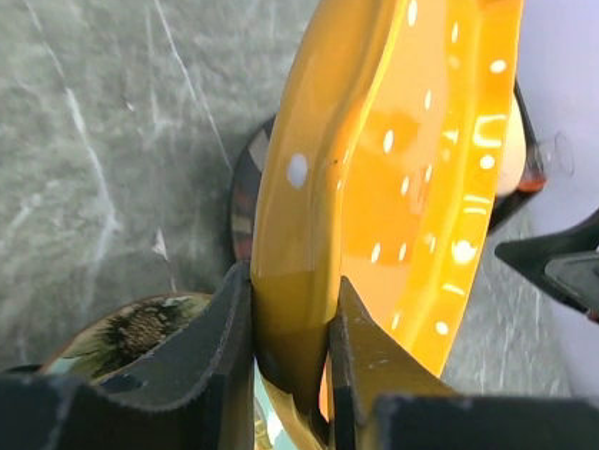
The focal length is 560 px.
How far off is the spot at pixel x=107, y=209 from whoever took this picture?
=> approximately 39.7 centimetres
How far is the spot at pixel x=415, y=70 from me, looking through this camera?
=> approximately 20.7 centimetres
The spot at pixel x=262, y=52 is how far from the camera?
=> approximately 51.5 centimetres
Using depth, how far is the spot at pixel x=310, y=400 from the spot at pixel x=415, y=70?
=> approximately 13.6 centimetres
